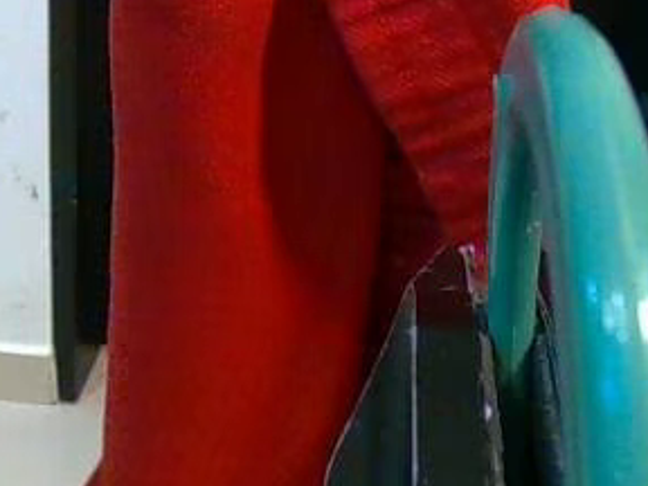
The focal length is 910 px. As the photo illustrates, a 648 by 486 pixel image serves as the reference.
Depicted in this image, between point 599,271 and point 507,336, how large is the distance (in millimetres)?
24

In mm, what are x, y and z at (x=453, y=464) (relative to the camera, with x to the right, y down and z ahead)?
(10, 17, 70)

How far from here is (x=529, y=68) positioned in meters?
0.065

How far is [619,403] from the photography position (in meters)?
0.054

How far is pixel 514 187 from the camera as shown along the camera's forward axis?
7.2cm

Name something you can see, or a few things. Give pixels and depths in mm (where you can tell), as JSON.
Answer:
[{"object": "teal hook", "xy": [586, 302], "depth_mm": 55}, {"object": "red garment", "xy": [329, 190]}]

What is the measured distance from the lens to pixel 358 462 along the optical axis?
75 millimetres

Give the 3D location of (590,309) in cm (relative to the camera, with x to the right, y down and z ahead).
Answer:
(1.6, 0.4, 5.5)

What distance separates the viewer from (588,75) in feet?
0.203

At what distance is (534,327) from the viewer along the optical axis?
3.07 inches

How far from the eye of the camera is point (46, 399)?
1.421m

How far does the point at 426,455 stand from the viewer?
71mm
